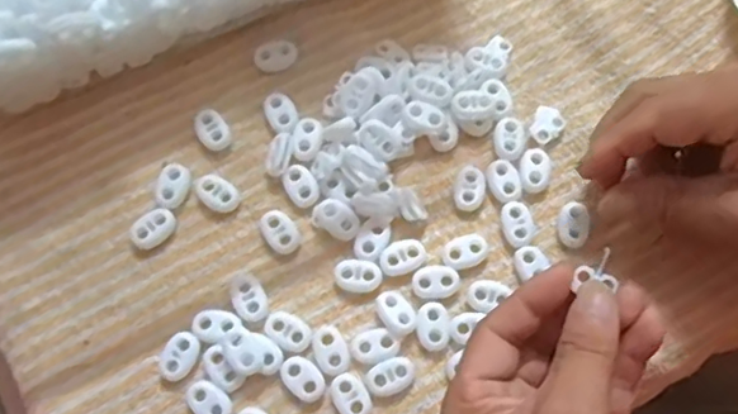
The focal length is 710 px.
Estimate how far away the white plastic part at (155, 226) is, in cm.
34.0
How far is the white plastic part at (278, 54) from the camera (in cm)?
36.8
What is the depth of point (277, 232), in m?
0.339
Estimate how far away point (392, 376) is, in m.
0.320
